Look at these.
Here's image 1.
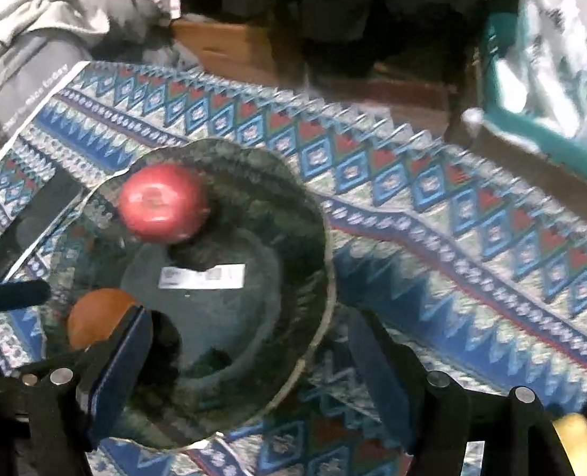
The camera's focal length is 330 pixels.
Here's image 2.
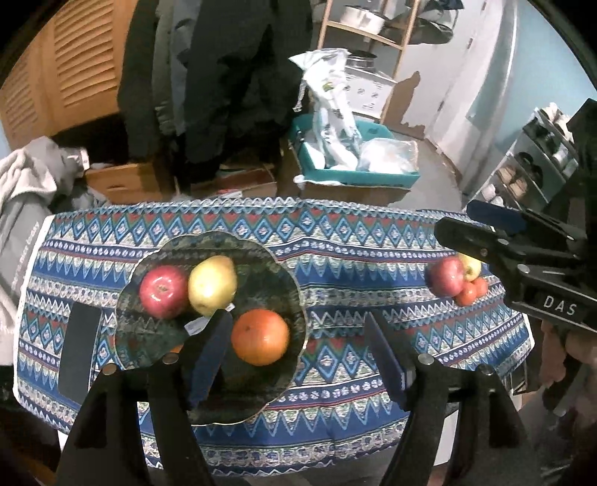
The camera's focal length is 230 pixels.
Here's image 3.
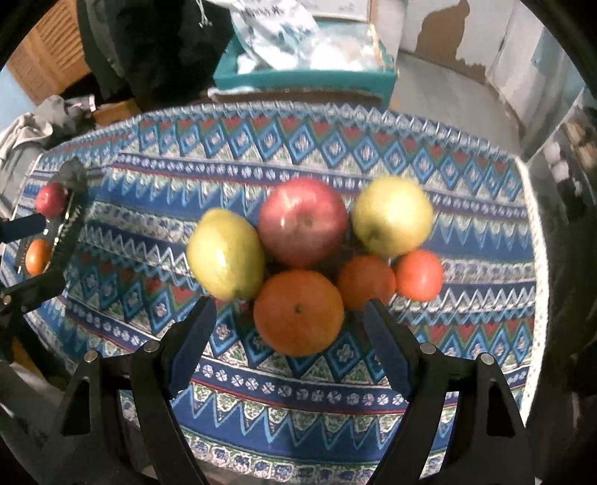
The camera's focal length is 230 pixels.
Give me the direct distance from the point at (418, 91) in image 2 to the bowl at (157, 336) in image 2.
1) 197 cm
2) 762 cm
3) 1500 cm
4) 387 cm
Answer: 1
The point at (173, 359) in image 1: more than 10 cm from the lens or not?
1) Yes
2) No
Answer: 1
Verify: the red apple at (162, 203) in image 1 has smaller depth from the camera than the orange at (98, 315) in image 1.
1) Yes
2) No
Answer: 2
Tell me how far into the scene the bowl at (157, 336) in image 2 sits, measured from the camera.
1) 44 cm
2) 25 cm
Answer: 2
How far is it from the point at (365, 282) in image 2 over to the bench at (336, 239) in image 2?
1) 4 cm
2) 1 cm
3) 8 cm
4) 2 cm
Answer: 3
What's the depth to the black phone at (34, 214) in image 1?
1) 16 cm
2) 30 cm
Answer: 2
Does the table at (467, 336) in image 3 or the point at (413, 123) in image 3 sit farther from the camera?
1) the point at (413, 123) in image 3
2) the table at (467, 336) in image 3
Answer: 1
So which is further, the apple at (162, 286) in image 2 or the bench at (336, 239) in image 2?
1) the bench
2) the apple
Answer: 1
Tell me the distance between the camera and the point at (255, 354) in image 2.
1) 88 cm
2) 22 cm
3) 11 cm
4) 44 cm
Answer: 2
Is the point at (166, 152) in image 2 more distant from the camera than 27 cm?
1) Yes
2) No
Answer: 1
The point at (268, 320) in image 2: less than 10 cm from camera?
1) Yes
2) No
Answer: 2
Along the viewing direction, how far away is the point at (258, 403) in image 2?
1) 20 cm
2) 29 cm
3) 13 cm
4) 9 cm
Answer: 1
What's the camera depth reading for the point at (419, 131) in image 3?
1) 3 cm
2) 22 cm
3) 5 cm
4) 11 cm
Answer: 2
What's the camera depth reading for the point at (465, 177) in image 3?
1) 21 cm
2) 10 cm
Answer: 1
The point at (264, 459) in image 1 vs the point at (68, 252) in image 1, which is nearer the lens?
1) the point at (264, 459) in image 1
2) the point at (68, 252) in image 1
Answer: 1
